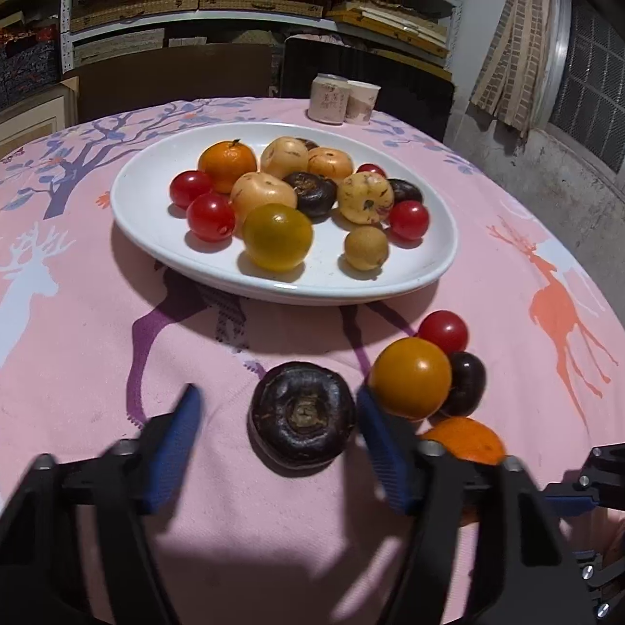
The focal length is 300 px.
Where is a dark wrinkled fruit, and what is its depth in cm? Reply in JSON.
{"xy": [301, 413], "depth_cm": 10.4}
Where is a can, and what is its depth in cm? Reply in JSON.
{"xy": [328, 103], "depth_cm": 39.5}
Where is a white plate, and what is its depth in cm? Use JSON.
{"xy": [143, 213], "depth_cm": 17.3}
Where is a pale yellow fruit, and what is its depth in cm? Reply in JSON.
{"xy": [366, 196], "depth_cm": 18.2}
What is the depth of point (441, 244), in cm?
17.5
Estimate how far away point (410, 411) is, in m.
0.106
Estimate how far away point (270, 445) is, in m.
0.100
